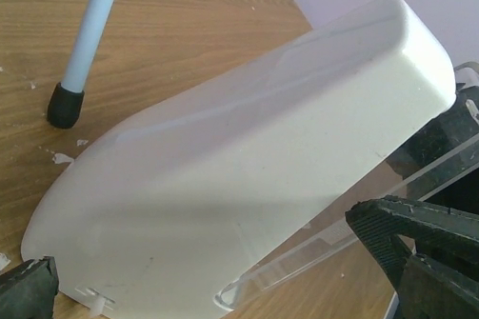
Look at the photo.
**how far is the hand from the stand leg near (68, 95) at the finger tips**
roughly 17.7 centimeters

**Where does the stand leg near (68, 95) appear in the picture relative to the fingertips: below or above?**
above

